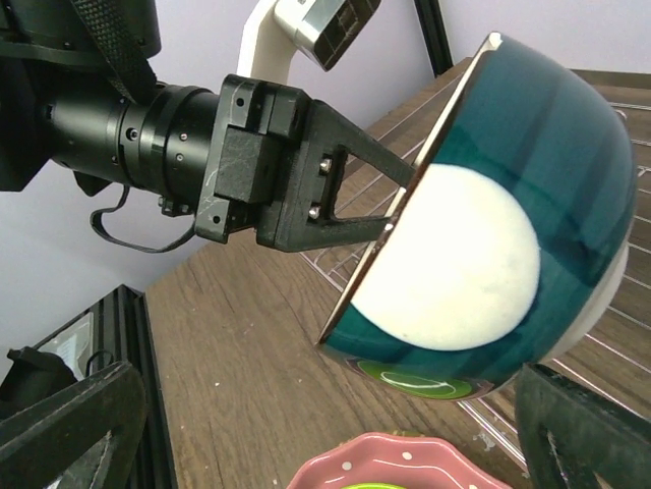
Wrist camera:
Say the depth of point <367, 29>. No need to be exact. 69 cm
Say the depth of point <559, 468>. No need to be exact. 8 cm
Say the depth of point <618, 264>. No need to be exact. 10 cm
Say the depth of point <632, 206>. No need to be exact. 9 cm
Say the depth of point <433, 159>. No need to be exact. 8 cm
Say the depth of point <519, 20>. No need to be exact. 58 cm
